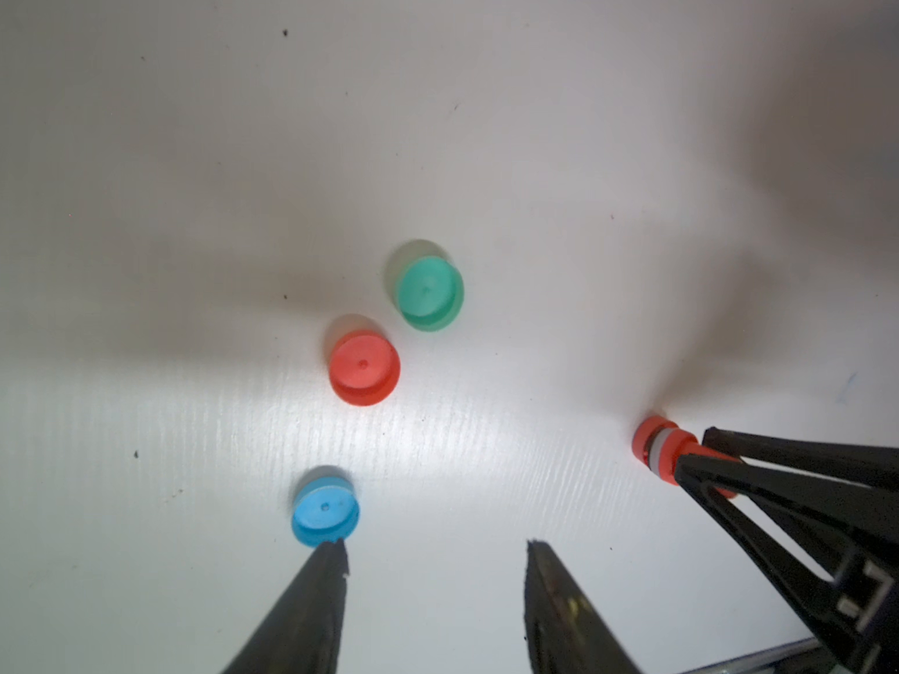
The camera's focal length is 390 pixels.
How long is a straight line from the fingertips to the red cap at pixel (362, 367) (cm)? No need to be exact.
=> 7 cm
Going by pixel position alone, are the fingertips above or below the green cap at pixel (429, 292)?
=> Below
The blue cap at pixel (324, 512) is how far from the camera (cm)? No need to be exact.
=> 16 cm
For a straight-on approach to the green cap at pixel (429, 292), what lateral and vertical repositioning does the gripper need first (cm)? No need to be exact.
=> Left: 0 cm, then up: 4 cm
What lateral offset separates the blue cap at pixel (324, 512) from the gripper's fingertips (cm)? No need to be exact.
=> Left: 4 cm
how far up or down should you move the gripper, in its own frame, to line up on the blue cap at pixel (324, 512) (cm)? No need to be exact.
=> Down: 4 cm
